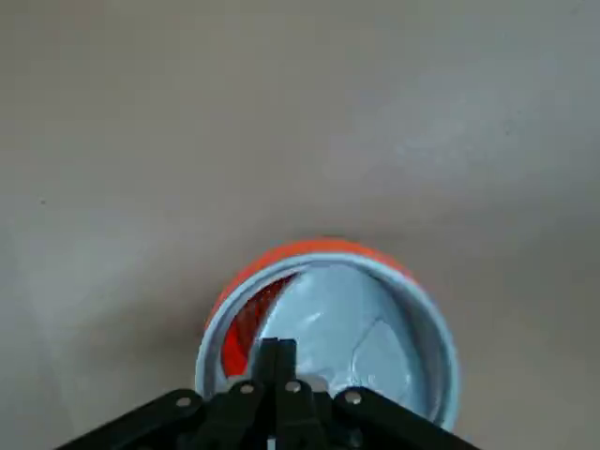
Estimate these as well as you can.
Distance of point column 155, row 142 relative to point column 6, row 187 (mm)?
It's about 184 millimetres.

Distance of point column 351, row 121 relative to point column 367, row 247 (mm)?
It's about 152 millimetres.

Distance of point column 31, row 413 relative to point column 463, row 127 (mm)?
It's about 613 millimetres.

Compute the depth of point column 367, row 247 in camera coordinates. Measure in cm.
Close to 42.5 centimetres.

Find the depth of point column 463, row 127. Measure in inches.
Around 17.2 inches.

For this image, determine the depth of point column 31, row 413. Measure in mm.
The camera is 423 millimetres from point column 31, row 413.

